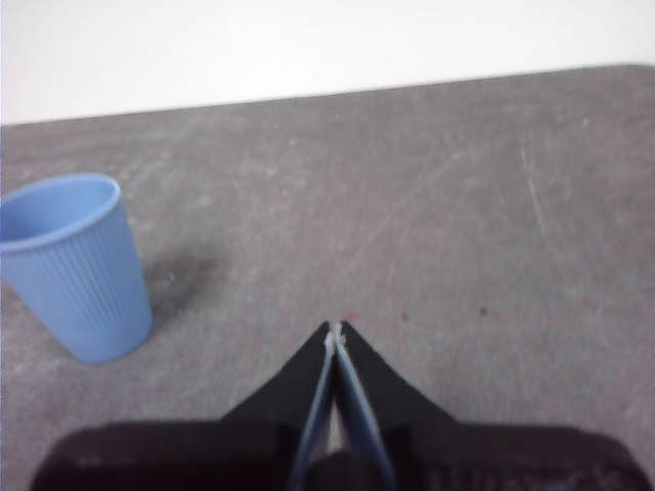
Input: how far apart the spot at pixel (292,91) and the cup at (74,264)
Round it.
Output: Around 0.55 metres, point to point.
Input: What depth does the camera see the cup at (74,264) at? Round it.
Output: Its depth is about 0.26 metres.
Input: How far from the camera would you say the spot at pixel (98,331) is? Round it.
Output: Approximately 0.29 metres.
